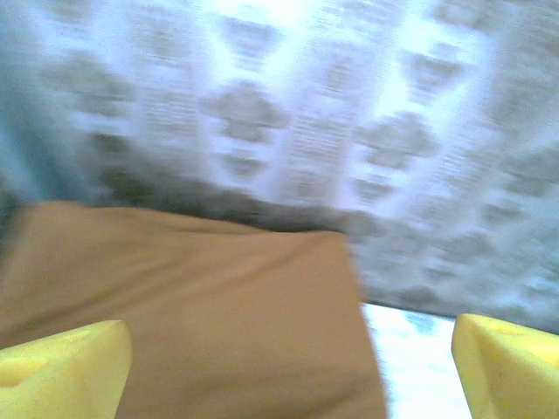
The surface at (119, 394) is at a depth of 8.6cm.
The estimated depth of the brown cloth near (201, 314) from the camera is 31.6cm.
The surface at (113, 85) lies at roughly 29.6cm from the camera.
Looking through the camera, the surface at (173, 332) is about 30.1cm away.
Looking through the camera, the surface at (120, 85) is about 29.6cm away.
From the camera's viewpoint, the farther of the surface at (396, 359) and the surface at (471, 162) is the surface at (396, 359).
